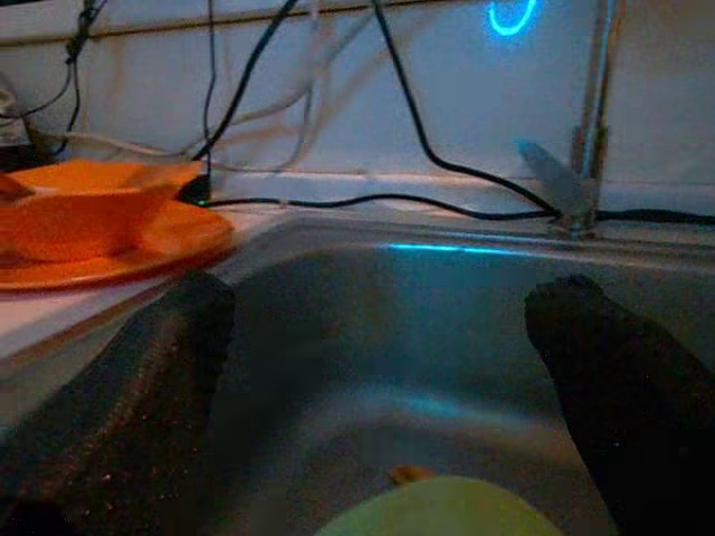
<question>Distance of the point at <667, 508> from the lens? Tell me briefly.</question>
<answer>It's about 64 millimetres away.</answer>
<question>From the camera, how far is the point at <438, 390>? Tell me briefly.</question>
<answer>It's 396 millimetres away.</answer>
<question>Next: the point at <336, 408> or the point at <41, 238>, which is closer to the camera? Tell me briefly.</question>
<answer>Should be the point at <41, 238>.</answer>
<question>please estimate depth for the point at <141, 225>
Tell me briefly.</question>
<answer>Looks like 348 millimetres.</answer>
<question>For the point at <144, 264> and the point at <335, 117>, which is farther from the camera? Tell me briefly.</question>
<answer>the point at <335, 117></answer>
